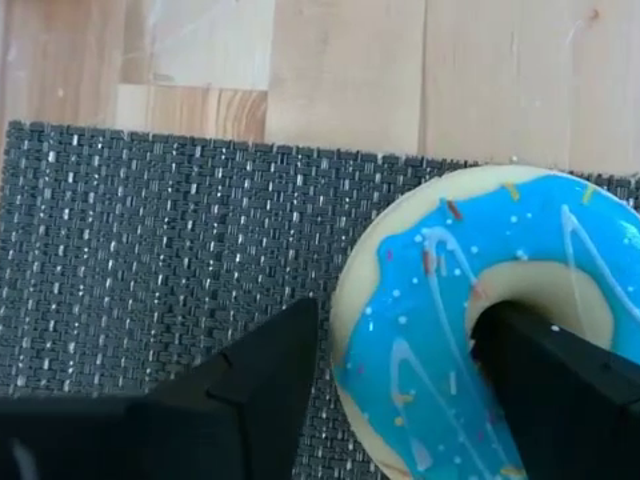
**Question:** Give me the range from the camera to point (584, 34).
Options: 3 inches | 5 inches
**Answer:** 5 inches

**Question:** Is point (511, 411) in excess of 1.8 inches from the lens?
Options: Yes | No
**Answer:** Yes

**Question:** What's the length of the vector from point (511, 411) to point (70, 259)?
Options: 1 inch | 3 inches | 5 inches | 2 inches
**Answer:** 5 inches

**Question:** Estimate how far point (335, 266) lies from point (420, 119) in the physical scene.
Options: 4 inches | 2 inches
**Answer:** 2 inches

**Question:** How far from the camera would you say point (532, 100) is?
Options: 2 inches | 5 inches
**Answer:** 5 inches

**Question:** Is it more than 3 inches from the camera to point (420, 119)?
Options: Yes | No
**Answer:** Yes

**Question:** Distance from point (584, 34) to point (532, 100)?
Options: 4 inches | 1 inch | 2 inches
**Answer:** 1 inch

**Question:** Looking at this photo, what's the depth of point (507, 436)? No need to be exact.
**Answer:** 3 inches

